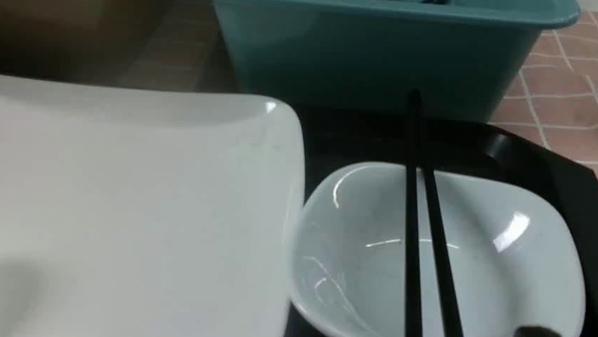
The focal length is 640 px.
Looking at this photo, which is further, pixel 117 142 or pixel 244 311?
pixel 117 142

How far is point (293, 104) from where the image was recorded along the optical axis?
0.47m

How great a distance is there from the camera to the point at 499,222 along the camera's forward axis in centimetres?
32.9

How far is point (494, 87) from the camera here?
1.396 ft

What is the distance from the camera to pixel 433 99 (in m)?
0.44

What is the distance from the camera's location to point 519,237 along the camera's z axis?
32.0 centimetres

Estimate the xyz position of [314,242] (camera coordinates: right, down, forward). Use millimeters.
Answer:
(7, 36, 306)

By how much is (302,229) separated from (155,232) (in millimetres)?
83

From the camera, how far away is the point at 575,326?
0.871 ft

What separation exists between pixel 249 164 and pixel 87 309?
0.13 m

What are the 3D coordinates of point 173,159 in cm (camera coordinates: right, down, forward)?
(-7.4, -0.5, 39.4)

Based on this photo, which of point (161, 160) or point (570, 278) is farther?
point (161, 160)

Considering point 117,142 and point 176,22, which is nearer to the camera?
point 117,142

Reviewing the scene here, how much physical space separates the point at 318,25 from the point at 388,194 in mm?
120

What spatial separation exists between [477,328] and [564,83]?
311mm

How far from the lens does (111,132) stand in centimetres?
41.3

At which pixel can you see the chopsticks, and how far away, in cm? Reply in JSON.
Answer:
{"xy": [410, 242], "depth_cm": 31.6}

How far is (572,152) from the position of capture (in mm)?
451
